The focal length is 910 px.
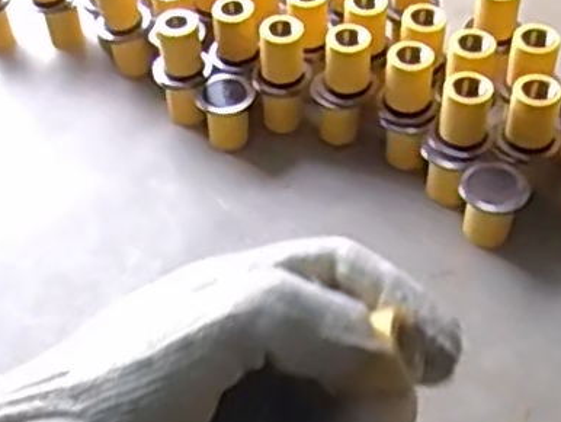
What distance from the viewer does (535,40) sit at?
447mm

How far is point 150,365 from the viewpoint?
24.4 cm

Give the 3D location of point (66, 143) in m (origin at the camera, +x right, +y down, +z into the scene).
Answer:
(-0.120, -0.038, 0.503)

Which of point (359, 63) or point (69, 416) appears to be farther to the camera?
point (359, 63)

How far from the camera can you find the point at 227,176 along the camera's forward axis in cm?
48.2

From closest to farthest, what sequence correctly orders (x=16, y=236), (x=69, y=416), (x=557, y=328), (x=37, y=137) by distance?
1. (x=69, y=416)
2. (x=557, y=328)
3. (x=16, y=236)
4. (x=37, y=137)

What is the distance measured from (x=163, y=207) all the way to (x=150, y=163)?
3.5 centimetres

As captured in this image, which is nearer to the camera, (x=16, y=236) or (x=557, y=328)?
(x=557, y=328)

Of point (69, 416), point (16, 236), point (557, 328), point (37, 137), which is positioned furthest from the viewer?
point (37, 137)

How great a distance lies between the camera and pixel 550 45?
0.443m

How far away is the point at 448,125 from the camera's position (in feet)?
1.417

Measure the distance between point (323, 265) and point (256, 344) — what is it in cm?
5.1

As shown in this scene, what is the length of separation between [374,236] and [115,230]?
129 millimetres

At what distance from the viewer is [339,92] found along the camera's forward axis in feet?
1.536

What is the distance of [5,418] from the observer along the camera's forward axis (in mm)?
255

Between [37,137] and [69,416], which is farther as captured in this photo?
[37,137]

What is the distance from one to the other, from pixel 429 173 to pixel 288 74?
0.287ft

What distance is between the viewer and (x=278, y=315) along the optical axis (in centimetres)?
24.8

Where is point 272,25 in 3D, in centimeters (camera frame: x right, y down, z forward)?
(-0.4, -9.4, 45.8)

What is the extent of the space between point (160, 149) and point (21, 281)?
109 mm

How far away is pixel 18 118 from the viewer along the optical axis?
52.2 centimetres

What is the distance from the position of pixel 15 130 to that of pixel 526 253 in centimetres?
28.7

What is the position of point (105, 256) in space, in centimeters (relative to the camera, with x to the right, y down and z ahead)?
(-8.6, 2.3, 44.5)
